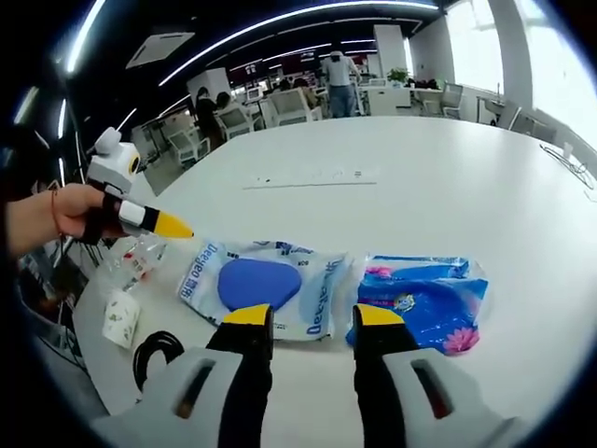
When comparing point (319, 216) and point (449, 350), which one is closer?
point (449, 350)

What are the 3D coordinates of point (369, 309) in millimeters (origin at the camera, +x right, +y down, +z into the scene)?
(32, 48, 92)

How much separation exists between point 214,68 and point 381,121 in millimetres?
5521

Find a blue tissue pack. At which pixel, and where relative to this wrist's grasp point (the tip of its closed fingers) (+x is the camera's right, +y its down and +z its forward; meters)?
[419,299], offset (0.088, 0.017, 0.018)

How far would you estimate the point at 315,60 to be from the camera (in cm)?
235.1

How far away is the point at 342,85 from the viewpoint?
81.93 inches

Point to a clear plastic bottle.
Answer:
[135,262]

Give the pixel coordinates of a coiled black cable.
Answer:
[161, 347]

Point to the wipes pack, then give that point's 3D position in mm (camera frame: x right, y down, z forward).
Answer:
[266, 283], at (-47, 73, 208)

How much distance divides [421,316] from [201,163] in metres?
0.891

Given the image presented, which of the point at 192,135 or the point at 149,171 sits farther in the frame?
the point at 149,171

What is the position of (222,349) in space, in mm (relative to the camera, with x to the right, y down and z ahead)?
(-34, 53, 61)

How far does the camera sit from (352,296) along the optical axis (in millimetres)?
187

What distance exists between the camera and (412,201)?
280 mm

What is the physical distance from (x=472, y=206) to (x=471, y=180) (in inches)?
3.69

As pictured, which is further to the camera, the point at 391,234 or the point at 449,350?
the point at 391,234

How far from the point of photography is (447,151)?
393 millimetres

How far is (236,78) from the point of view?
2.701 m

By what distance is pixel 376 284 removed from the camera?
6.02 inches

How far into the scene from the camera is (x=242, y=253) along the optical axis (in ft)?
0.841

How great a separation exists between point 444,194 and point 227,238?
0.371 meters
